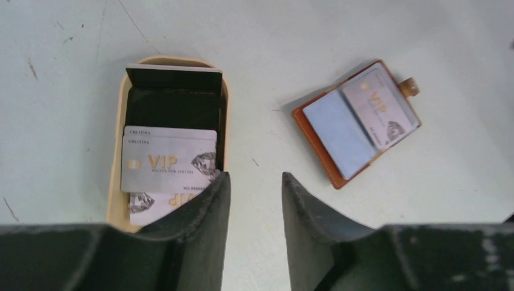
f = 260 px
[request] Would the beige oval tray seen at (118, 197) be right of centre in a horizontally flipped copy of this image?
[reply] Yes
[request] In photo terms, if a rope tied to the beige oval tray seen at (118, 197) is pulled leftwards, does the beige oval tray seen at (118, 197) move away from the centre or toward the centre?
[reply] Away from the centre
